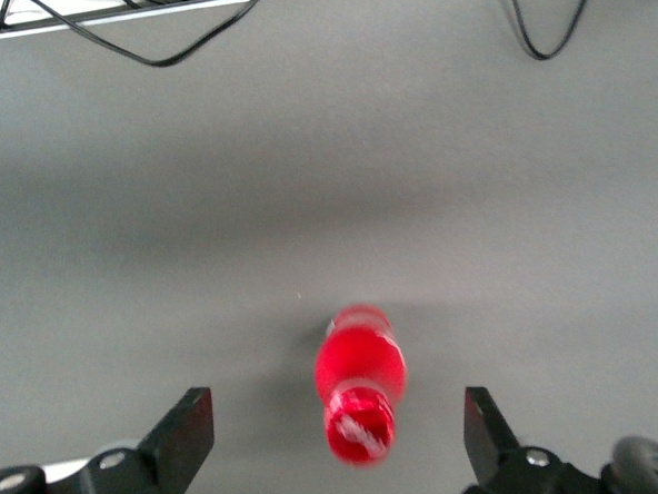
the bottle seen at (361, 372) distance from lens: 0.20 m.
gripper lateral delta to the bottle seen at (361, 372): Right 0.01 m.
